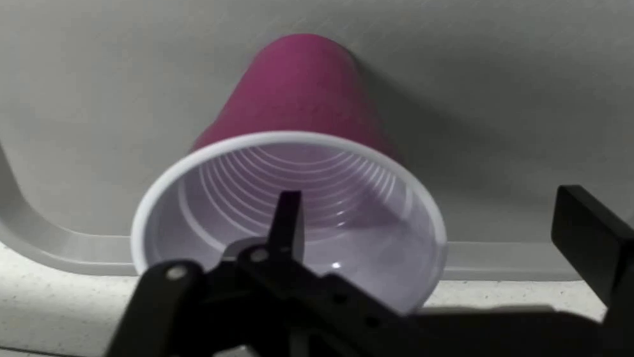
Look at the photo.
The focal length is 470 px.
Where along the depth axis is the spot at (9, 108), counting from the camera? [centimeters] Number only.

24.7

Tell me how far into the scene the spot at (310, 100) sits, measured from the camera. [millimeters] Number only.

136

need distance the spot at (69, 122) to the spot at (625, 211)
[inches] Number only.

13.0

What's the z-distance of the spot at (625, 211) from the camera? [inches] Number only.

11.3

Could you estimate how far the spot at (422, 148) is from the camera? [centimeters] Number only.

26.0

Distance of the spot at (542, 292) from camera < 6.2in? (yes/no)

no

